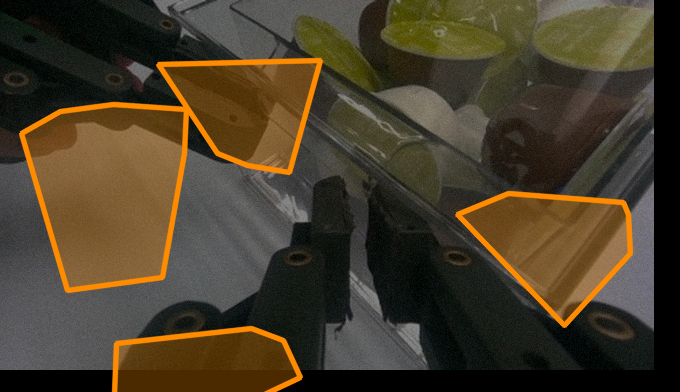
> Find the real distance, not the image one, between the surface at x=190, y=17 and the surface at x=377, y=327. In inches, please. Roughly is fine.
Somewhere around 6 inches.
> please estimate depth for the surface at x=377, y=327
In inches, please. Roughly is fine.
I'd estimate 6 inches.
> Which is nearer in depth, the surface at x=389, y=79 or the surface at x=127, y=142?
The surface at x=389, y=79 is closest.
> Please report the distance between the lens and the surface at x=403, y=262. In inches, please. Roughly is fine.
I'd say 3 inches.
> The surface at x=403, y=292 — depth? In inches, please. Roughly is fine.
Estimated at 3 inches.
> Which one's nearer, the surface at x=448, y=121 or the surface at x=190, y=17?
Should be the surface at x=448, y=121.
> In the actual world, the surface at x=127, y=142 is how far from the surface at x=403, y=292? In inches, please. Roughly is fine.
Just about 10 inches.
